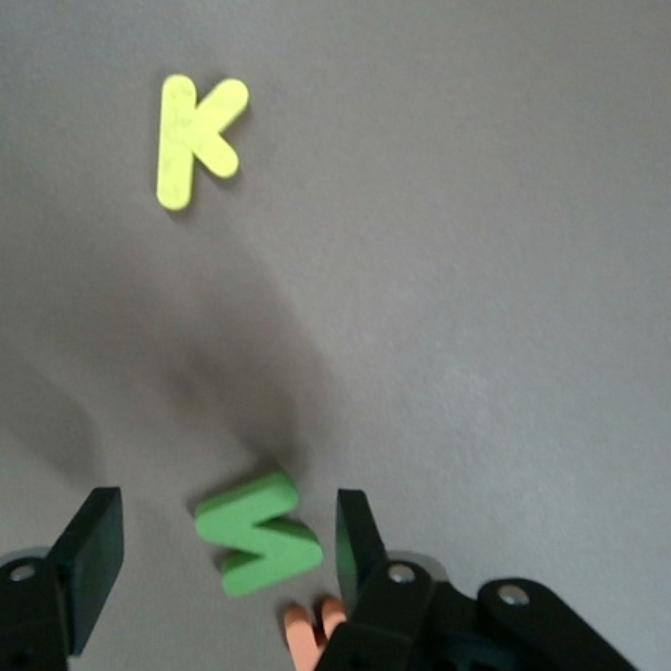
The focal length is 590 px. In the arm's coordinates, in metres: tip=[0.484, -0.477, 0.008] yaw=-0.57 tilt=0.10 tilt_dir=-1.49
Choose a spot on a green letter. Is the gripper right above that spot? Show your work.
Green letter: pixel (260, 534)
Spot straight below the gripper: (226, 528)
Gap right in the picture ≈ 0.010 m
Gap up in the picture ≈ -0.002 m
Picture right, in the arm's axes = (cos(yaw), sin(yaw)) = (cos(-0.57), sin(-0.57)) = (0.842, -0.540)
Picture up, in the arm's axes = (-sin(yaw), cos(yaw)) = (0.540, 0.842)
Move = gap right × picture right + gap up × picture up = 0.010 × (0.842, -0.540) + (-0.002) × (0.540, 0.842) = (0.007, -0.007) m
Goal = tip + move = (0.484, -0.477) + (0.007, -0.007) = (0.491, -0.484) m
Distance to move = √(0.007² + (-0.007)²) = 0.010 m
Lined up (within 0.02 m)? 0.010 < 0.02, so yes
